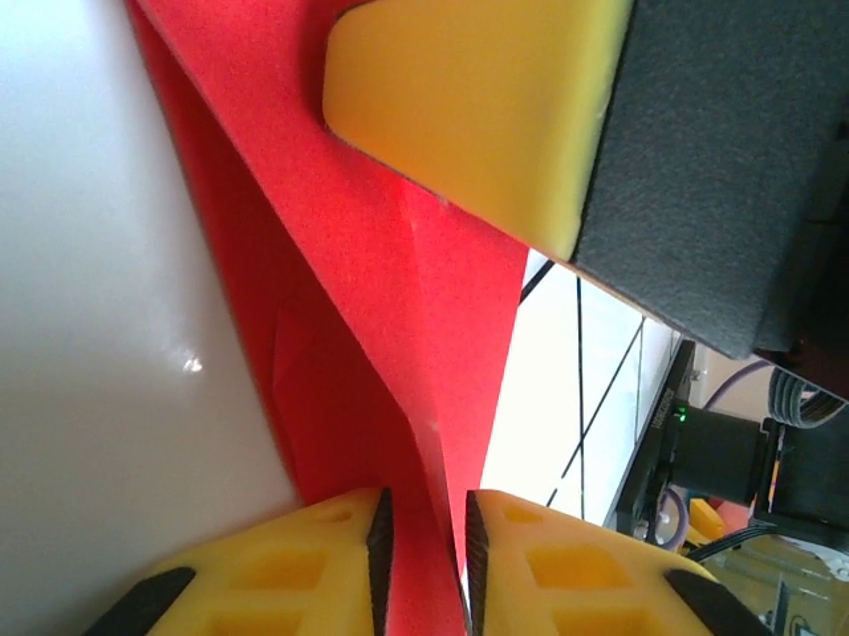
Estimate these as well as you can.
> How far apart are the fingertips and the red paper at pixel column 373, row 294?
4.0 centimeters from the fingertips.
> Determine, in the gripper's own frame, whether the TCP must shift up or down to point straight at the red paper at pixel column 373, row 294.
Move up.
